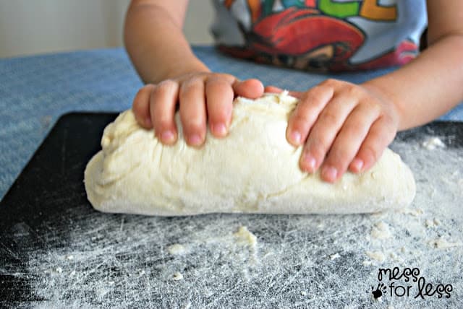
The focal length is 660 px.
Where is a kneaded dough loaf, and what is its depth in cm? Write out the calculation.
Position in the image: (232, 170)
Edge pixels: (87, 164), (411, 179)
Apparent size = sqrt((411 - 87)**2 + (179 - 164)**2) = 324 px
Physical size ~ 20.5 cm
Distance = focal length * physical size / apparent size = 660 * 20.5 / 324 = 41.8 cm
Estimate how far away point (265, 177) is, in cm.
41.2
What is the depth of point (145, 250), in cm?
41.1
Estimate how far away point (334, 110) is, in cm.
41.7
